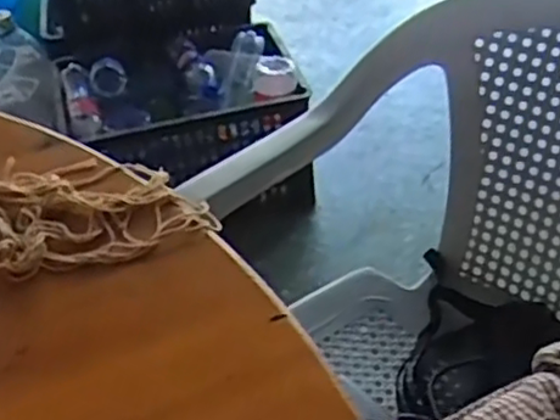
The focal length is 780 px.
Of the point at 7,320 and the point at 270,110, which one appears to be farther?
the point at 270,110

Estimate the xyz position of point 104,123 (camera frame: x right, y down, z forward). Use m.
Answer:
(-0.343, -0.169, 1.538)

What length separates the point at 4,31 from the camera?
1.72m

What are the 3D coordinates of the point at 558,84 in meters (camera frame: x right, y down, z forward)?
(0.295, -0.133, 0.819)

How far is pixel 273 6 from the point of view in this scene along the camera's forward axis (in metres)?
2.43

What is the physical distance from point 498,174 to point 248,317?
50.2cm

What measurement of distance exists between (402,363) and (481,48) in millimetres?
370

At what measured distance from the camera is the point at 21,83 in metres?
1.59

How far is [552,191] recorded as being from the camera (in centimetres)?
85.7

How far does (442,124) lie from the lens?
1978 mm

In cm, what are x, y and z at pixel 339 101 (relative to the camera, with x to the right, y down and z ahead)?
(6.9, -12.6, 90.5)

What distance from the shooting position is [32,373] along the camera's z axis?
0.44m

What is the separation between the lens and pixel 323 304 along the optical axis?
0.94m

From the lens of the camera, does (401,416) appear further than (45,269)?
Yes

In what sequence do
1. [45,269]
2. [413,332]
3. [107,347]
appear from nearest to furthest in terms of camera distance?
[107,347], [45,269], [413,332]

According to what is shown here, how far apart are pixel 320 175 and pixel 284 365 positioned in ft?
4.32

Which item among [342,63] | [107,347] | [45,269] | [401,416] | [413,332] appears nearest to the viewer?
[107,347]

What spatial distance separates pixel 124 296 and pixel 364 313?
1.706 feet

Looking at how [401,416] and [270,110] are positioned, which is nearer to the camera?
[401,416]

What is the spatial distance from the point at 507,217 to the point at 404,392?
0.23 metres

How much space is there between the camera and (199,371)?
436mm

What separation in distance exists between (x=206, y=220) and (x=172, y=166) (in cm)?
103.5

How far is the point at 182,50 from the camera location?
1.68m
